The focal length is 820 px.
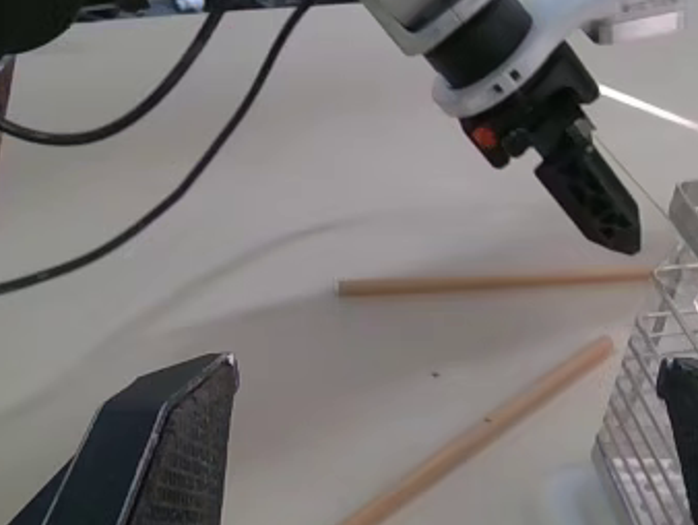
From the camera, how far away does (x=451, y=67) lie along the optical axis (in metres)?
0.374

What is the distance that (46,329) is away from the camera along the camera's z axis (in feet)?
1.312

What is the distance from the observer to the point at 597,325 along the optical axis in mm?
411

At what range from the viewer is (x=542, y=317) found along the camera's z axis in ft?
1.364

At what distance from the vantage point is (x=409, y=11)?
0.351 metres

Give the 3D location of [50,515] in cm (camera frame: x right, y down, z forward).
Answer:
(-2.4, 2.1, 6.5)

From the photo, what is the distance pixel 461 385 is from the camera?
0.378m

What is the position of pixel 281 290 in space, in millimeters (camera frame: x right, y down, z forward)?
(-35, 15, 428)

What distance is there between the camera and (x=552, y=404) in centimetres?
37.0

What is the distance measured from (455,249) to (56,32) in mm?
255

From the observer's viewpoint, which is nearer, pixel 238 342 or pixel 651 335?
pixel 651 335

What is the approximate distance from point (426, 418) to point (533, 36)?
0.174 m

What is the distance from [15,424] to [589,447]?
252mm

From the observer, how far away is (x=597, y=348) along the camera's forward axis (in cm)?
39.8

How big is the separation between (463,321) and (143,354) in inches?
6.25

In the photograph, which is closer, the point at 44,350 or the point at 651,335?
the point at 651,335

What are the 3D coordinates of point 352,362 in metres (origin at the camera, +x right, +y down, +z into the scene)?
(0.001, 0.048, 0.387)

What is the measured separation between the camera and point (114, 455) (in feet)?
0.230

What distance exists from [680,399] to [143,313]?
1.133 ft

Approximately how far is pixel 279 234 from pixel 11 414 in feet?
0.579
